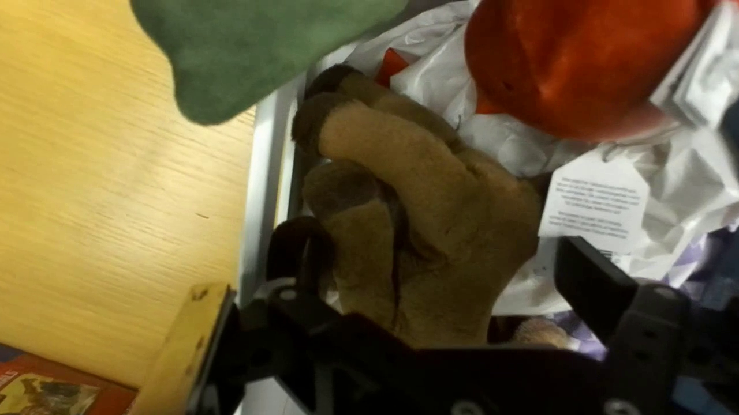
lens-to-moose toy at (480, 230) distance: 14.4 centimeters
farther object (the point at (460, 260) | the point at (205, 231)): The point at (205, 231)
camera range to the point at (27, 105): 27.3 centimeters
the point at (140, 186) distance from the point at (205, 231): 5.2 centimeters
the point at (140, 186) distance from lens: 28.3 centimeters
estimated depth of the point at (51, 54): 27.2 centimeters
